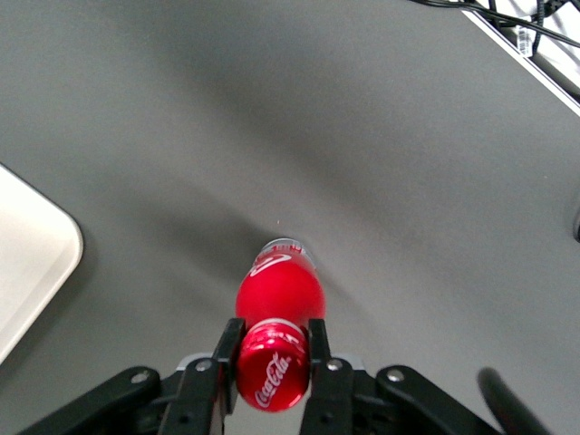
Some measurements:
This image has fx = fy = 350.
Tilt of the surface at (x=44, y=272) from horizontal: 1°
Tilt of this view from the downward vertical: 3°
